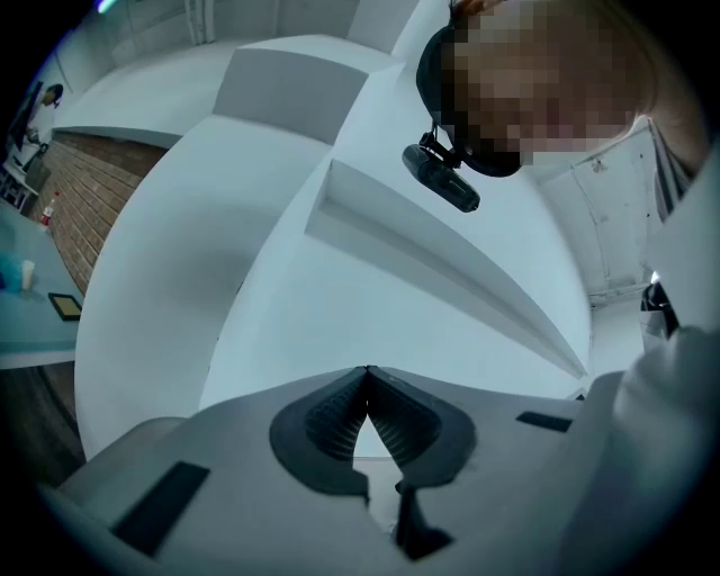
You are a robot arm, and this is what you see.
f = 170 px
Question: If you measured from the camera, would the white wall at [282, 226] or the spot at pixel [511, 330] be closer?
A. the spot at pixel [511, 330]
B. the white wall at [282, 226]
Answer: B

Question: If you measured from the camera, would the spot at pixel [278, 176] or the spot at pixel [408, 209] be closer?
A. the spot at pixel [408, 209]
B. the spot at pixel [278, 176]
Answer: B

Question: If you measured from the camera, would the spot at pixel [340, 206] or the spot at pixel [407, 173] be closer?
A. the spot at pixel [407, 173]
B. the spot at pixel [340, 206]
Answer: A

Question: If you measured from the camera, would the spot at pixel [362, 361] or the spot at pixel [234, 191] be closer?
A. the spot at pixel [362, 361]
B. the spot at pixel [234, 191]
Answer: B

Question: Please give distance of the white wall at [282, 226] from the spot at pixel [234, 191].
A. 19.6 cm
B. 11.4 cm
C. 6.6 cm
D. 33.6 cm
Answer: B

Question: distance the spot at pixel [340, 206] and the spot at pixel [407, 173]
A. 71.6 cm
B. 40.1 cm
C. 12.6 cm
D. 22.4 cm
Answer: D

